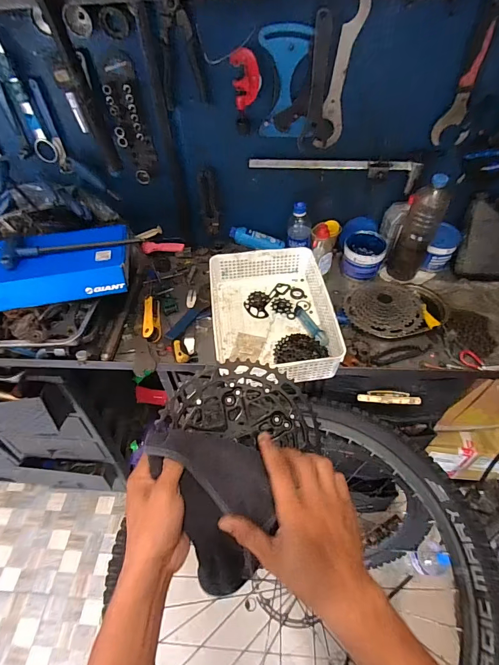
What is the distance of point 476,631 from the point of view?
0.58 metres

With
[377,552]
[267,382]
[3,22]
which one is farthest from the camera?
[377,552]

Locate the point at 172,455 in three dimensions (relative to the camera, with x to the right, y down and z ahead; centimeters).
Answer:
(-8.0, 12.9, 38.4)

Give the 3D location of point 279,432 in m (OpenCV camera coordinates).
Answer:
(0.036, 0.120, 0.444)

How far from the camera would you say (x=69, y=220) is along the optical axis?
1.01 metres

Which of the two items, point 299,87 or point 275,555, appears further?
point 299,87

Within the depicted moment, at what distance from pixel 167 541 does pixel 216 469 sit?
0.08 meters

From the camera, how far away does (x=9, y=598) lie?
1245 mm

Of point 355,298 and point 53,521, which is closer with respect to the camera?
point 355,298

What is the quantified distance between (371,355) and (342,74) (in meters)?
0.57

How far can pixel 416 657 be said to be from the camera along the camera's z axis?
1.030 ft

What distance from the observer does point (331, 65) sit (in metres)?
0.71

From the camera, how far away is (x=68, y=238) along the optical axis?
86.2cm

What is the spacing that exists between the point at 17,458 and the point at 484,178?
1.60 meters

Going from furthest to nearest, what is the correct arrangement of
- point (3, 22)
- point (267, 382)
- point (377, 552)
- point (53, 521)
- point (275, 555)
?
point (53, 521)
point (377, 552)
point (3, 22)
point (267, 382)
point (275, 555)

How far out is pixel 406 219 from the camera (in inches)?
33.87

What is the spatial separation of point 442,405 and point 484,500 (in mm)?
719

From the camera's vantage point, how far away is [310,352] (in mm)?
768

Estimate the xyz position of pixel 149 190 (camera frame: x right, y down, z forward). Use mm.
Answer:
(-249, -356, 919)

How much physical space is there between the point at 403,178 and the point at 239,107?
0.41m

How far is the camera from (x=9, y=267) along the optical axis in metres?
0.75

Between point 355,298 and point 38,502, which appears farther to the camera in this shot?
point 38,502

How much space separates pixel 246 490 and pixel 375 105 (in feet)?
2.58
